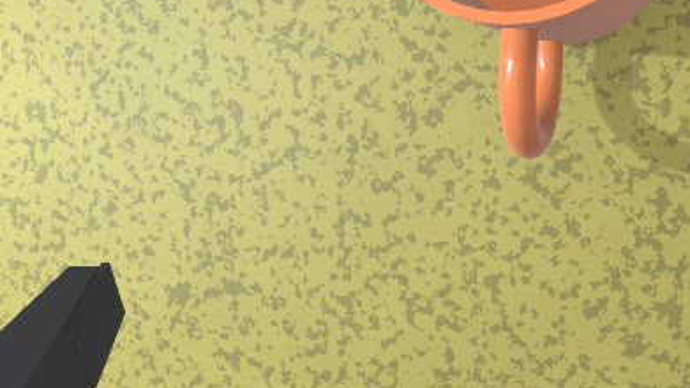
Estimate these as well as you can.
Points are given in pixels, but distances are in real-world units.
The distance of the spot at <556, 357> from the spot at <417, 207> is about 3.1 in.
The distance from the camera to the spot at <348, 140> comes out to 12.6 in.
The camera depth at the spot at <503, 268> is 11.9 in.
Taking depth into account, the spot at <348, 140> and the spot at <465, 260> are 2.6 in apart.
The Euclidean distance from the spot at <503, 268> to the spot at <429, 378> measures 2.2 in.
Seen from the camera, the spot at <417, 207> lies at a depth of 12.3 in.
